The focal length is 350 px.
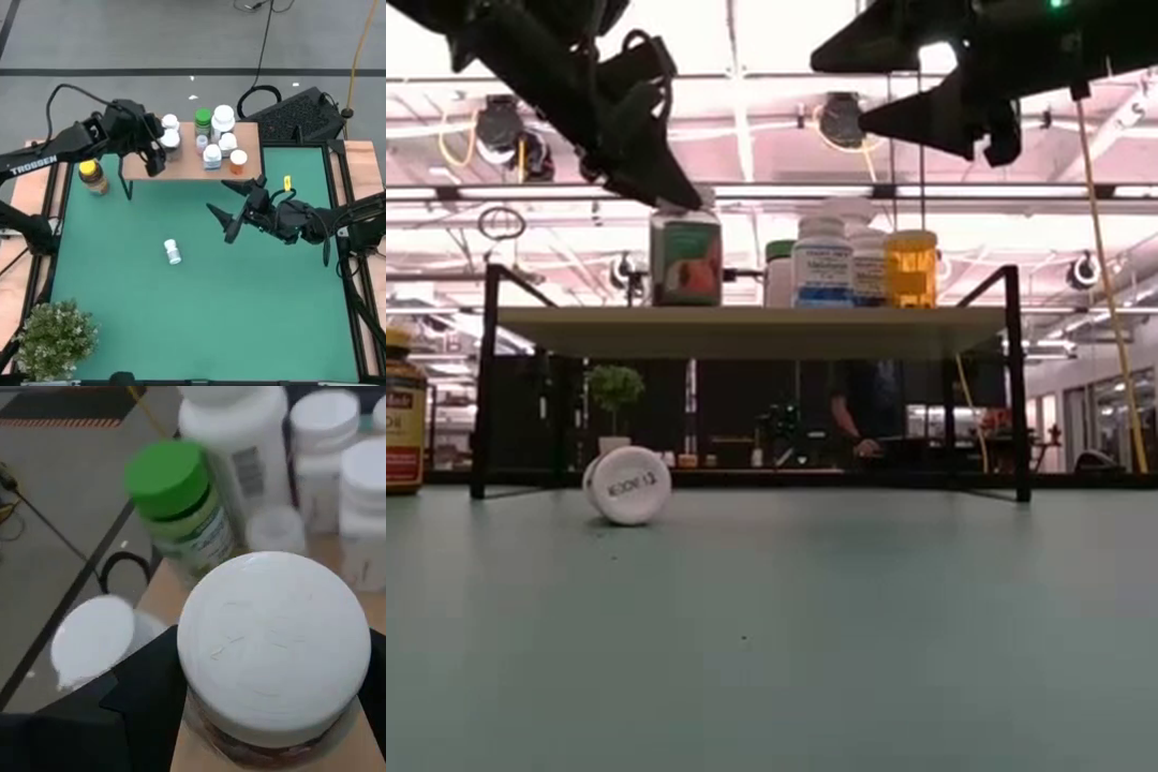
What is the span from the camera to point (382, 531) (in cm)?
16.0

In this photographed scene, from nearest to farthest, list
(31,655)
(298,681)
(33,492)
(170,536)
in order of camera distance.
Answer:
(298,681) < (170,536) < (31,655) < (33,492)

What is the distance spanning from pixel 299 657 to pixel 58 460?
2.753m

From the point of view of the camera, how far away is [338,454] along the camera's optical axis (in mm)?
202

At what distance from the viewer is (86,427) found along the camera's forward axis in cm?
268.1

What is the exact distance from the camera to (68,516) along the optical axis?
2139mm

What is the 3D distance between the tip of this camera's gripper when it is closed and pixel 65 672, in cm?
8.7

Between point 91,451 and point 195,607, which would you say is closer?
point 195,607

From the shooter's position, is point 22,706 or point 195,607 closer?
point 195,607

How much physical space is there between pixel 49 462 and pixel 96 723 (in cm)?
279.6

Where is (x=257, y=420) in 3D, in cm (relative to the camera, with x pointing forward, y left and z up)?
(17.4, -3.3, 8.0)

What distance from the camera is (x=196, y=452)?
0.180 metres

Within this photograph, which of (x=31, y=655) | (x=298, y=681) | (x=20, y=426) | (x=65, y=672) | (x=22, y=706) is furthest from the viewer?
(x=20, y=426)

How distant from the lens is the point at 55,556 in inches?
79.36

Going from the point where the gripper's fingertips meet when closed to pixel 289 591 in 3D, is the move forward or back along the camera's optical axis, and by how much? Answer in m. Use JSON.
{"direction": "back", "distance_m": 0.020}

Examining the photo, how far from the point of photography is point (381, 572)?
7.35 inches

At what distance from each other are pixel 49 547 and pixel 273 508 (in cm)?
207.2

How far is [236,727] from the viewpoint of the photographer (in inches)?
3.04

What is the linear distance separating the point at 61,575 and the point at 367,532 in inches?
75.18

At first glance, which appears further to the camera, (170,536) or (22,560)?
(22,560)

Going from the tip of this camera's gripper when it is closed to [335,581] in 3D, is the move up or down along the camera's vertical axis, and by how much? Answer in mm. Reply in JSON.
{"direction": "up", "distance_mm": 19}

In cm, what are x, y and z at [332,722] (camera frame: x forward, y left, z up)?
(7.6, -3.2, -3.3)

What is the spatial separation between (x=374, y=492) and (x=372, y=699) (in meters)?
0.104

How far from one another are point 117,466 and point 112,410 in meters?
0.729

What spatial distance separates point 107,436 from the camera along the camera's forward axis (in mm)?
2503

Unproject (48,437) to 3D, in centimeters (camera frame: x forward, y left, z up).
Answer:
(275.1, 106.1, 105.3)

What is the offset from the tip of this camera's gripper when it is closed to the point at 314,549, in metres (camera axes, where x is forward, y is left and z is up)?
(0.128, -0.061, 0.041)
